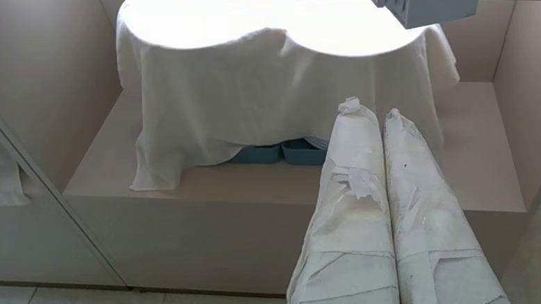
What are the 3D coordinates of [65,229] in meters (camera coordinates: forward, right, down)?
(0.955, -0.399, 0.153)

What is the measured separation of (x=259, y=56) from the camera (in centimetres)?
69.9

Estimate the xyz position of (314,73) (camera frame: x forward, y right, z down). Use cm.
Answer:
(67.0, 6.7, -11.8)

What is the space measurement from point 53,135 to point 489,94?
2.765 feet

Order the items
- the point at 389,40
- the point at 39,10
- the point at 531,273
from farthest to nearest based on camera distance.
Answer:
the point at 531,273, the point at 39,10, the point at 389,40

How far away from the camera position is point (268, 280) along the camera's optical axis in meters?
1.023

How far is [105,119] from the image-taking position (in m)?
0.981

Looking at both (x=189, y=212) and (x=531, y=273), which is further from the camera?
(x=531, y=273)

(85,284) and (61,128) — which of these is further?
(85,284)

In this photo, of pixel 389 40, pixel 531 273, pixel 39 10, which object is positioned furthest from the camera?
pixel 531 273

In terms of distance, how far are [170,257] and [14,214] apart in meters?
0.297

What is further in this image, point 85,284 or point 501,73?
point 85,284

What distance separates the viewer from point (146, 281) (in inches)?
43.35

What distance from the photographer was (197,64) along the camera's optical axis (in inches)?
28.04

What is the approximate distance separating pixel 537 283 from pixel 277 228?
686 millimetres

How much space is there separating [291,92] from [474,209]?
14.48 inches

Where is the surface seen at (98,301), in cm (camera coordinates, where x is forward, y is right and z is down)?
(115.9, -41.0, 36.4)

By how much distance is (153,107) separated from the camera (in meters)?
0.776

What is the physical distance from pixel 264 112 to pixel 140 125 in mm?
322

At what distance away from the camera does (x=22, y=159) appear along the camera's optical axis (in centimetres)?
79.8

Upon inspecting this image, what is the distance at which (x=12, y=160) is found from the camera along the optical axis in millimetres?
884

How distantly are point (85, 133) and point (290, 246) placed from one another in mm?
449

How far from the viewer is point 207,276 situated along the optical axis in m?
1.046
